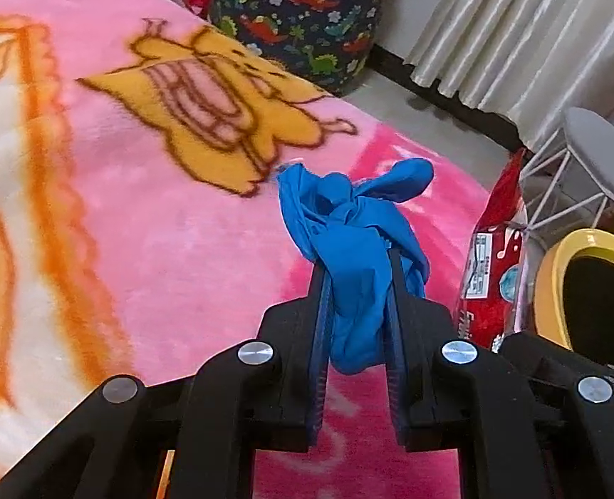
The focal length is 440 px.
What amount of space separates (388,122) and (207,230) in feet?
3.85

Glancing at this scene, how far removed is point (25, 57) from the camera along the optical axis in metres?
0.27

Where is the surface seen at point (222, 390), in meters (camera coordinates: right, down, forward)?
(-0.015, 0.025, 0.072)

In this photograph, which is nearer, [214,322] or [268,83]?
[214,322]

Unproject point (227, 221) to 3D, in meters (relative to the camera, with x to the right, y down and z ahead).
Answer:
(-0.048, -0.016, 0.265)

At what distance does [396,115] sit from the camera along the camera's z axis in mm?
1350

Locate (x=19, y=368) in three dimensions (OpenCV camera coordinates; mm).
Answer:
(-129, 60, 162)

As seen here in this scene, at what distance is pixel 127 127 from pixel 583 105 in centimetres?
136.9

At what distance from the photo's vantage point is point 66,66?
0.28 meters

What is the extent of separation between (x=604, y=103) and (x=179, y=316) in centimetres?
144.9

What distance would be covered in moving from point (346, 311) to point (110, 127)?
0.21 meters

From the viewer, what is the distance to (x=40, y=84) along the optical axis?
252 millimetres

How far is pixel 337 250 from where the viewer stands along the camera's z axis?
0.12 m

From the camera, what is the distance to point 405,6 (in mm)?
1269

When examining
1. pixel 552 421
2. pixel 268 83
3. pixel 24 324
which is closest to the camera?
pixel 552 421

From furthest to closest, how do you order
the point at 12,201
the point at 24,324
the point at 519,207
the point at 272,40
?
the point at 272,40 → the point at 12,201 → the point at 24,324 → the point at 519,207

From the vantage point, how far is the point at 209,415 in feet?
0.22

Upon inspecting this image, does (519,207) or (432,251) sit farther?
(432,251)

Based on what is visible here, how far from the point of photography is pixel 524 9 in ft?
3.34

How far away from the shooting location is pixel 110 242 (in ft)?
0.72

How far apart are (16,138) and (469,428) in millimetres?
263

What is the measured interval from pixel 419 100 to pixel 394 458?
1.44m

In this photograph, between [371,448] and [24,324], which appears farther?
[371,448]
